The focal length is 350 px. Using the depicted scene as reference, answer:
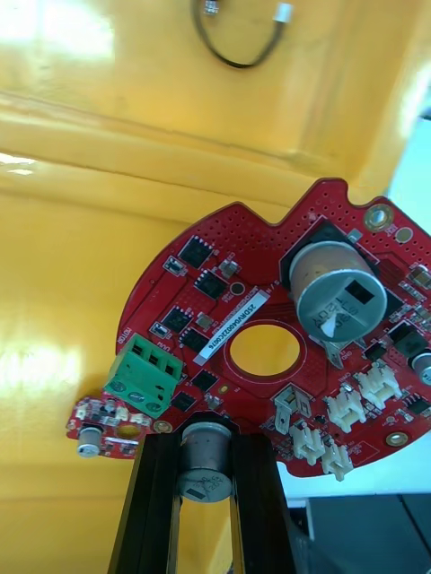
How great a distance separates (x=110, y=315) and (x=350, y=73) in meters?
0.200

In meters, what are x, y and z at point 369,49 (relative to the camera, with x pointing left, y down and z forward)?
(-0.078, -0.110, 0.167)

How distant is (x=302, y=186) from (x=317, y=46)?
9.7 cm

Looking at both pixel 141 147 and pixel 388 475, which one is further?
pixel 388 475

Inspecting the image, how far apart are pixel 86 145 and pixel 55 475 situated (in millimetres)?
277

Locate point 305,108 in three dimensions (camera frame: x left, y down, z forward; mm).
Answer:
(-58, -100, 206)

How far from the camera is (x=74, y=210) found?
206 millimetres

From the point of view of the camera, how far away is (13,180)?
13.6 centimetres

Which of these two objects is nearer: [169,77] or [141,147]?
[141,147]

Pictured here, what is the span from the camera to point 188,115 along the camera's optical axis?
19.7 cm

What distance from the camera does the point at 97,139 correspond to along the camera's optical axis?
0.443ft

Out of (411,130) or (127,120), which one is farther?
(127,120)

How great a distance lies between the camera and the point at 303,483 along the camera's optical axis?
0.361 metres

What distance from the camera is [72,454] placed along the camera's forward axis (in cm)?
28.4

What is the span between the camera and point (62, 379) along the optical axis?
0.829ft

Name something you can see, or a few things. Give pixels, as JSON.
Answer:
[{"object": "circuit board", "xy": [270, 332]}]

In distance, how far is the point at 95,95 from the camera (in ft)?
0.607

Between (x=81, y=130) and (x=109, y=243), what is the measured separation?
0.093 metres
